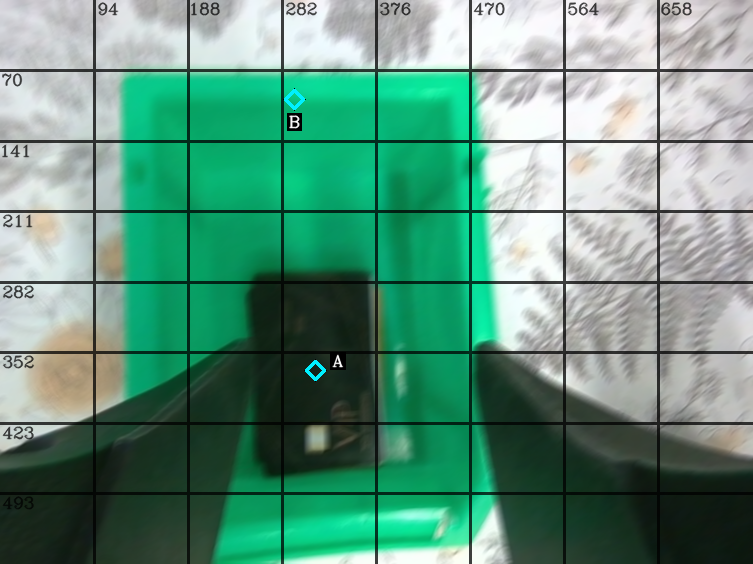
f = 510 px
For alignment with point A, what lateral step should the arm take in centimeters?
left by 2.3

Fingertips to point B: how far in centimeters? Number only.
9.2

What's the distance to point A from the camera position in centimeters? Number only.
22.9

